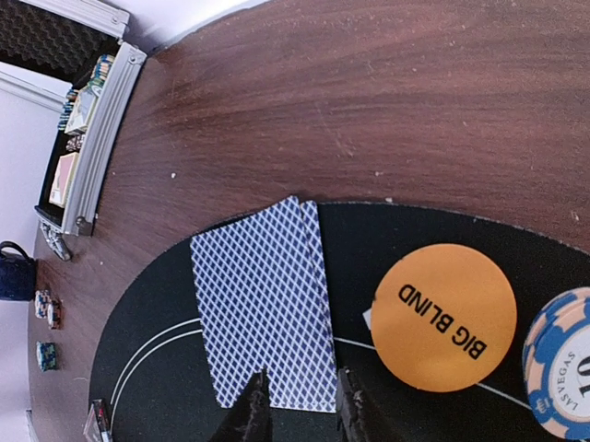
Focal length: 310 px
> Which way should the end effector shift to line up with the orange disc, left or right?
right
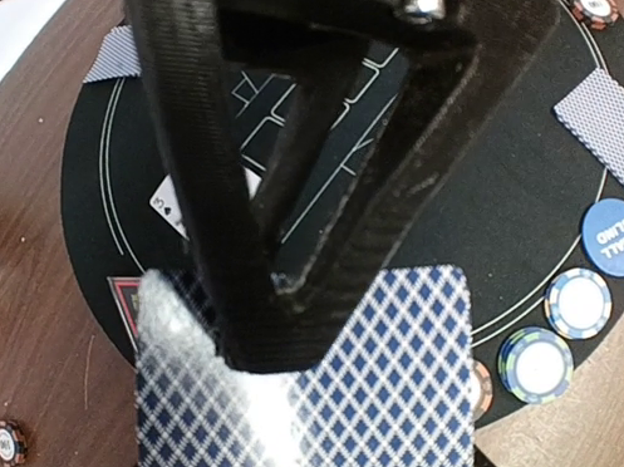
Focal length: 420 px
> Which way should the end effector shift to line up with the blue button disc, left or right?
right
